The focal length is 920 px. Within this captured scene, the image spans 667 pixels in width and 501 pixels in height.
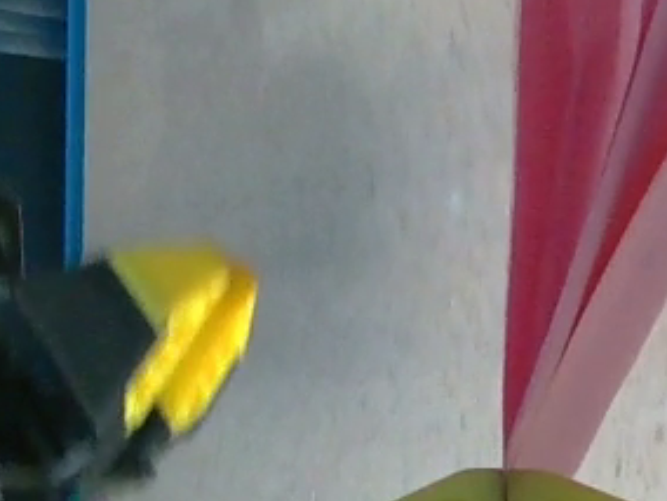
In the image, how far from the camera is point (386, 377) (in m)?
0.44

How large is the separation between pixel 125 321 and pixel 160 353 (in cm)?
1.7

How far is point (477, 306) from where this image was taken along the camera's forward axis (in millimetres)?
389

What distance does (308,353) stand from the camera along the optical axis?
500 millimetres

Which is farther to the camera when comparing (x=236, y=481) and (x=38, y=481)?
(x=236, y=481)

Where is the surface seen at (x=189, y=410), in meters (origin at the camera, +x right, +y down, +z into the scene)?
(-0.053, 0.060, 0.368)

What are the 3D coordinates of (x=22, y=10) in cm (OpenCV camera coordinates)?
(-27.0, -21.3, 85.1)

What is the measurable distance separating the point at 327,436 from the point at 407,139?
16.1 cm

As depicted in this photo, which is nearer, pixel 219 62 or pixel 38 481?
pixel 38 481

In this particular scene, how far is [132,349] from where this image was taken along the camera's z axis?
32.1 centimetres

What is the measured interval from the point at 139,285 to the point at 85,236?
1.538ft

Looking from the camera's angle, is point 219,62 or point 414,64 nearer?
point 414,64

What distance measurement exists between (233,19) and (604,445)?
36.0 centimetres

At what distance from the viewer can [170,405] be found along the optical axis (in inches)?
14.27

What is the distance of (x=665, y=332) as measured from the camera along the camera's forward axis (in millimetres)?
308

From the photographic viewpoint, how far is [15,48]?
0.85 metres

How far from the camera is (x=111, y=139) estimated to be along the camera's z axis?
2.414 feet
